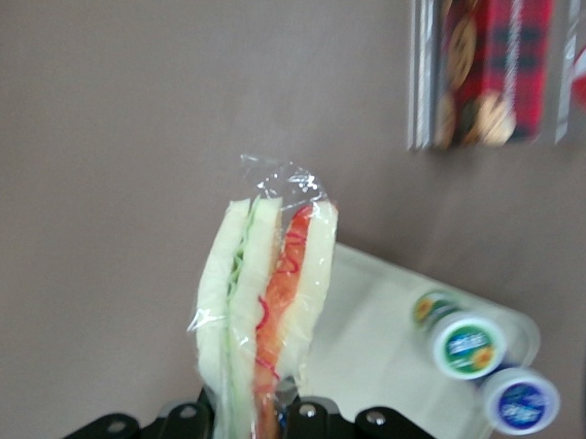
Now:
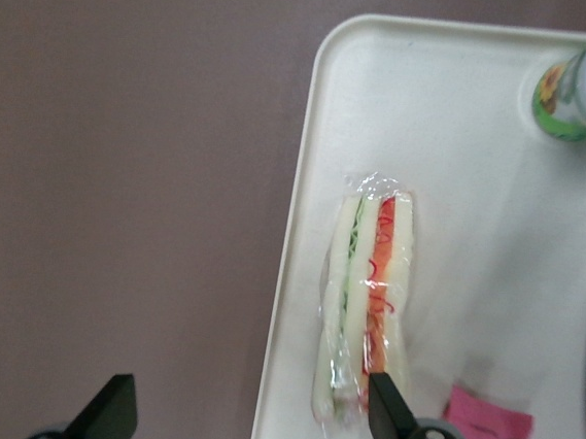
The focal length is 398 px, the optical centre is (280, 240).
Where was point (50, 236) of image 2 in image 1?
[51, 322]
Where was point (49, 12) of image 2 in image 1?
[89, 159]
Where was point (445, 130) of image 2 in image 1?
[364, 314]
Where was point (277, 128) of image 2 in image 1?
hidden
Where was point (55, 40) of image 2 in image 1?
[88, 180]
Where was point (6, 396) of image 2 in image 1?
out of view
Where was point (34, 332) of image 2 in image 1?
[17, 394]
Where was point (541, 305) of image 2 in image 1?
hidden
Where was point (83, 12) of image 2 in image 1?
[119, 168]
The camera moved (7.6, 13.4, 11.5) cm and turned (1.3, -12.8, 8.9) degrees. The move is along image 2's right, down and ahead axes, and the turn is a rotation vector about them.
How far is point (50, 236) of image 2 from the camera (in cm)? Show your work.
Match in image 1: (51, 322)
Lens distortion: small
Corrected for the turn = (51, 322) rotated by (-1.3, 12.8, -8.9) degrees = (170, 349)
Parallax in x = 170 − 50 = 120 px
Pixels from centre = 170 − 280 = -110 px
Depth = (focal length × move right − pixels from centre × move ahead) / parallax = (398 × 7.6 − (-110) × 11.5) / 120 = (3024.8 − (-1265)) / 120 = 4289.8 / 120 = 35.7 cm
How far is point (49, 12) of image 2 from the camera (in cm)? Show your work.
Match in image 1: (89, 159)
Lens distortion: small
Corrected for the turn = (89, 159) rotated by (-1.3, 12.8, -8.9) degrees = (181, 196)
Parallax in y = 196 − 12 = 184 px
Pixels from centre = 196 − 240 = -44 px
Depth = (focal length × move down − pixels from centre × move ahead) / parallax = (398 × 13.4 − (-44) × 11.5) / 184 = (5333.2 − (-506)) / 184 = 5839.2 / 184 = 31.7 cm
